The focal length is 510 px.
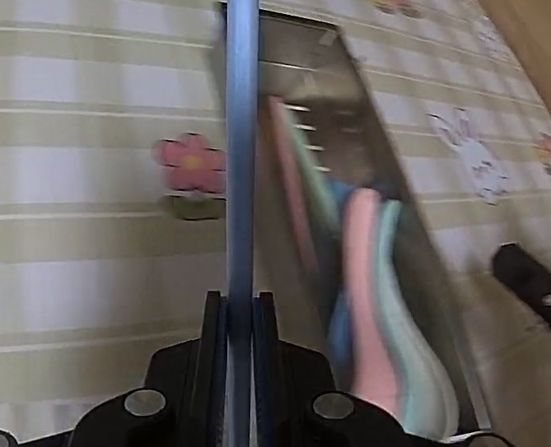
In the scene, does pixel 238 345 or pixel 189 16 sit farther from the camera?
pixel 189 16

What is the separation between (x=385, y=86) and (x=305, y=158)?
0.454 feet

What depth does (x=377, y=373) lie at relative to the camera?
0.772 ft

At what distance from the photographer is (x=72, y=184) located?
0.235m

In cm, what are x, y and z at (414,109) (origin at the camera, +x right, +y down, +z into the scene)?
(11.9, -9.4, 41.2)

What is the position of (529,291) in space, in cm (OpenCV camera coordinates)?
(11.2, 3.1, 20.3)

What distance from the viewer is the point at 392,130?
381mm

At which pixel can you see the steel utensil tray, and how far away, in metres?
(396, 170), 0.294 metres

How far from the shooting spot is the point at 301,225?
11.63 inches

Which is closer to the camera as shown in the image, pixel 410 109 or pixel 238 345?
pixel 238 345

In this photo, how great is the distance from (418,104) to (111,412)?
39.8 cm

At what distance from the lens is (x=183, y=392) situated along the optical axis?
8.8cm

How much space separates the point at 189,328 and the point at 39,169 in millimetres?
106

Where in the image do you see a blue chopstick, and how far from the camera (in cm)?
(242, 155), 10.2 cm

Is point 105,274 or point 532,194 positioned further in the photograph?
point 532,194

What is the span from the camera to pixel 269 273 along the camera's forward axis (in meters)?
0.258

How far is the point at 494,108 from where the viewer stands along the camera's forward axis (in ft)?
1.628

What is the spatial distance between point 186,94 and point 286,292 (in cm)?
13.5

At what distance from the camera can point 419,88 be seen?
0.432 metres
